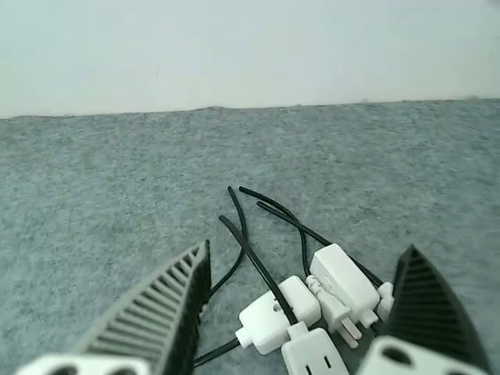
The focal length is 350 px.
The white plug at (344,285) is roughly 2.4 cm across.
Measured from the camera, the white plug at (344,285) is 21.3 cm away.
